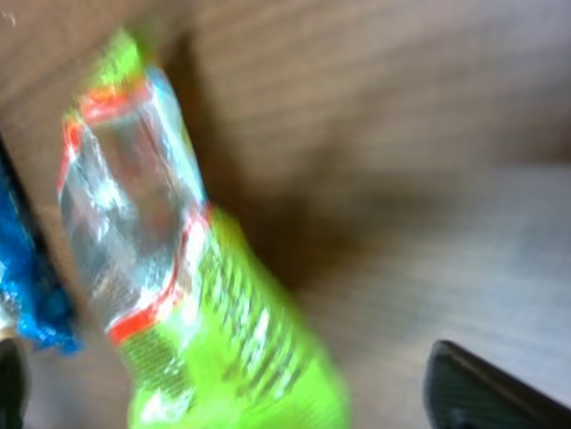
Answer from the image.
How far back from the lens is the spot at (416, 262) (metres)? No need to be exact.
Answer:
0.15 metres
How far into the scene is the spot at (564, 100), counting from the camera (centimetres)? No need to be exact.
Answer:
11 centimetres
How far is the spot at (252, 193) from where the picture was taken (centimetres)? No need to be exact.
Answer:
18 centimetres
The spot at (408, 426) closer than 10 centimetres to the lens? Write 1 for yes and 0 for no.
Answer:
0
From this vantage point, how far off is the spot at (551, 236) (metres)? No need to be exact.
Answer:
0.13 metres
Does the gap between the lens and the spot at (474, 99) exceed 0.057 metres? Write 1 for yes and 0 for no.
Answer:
1
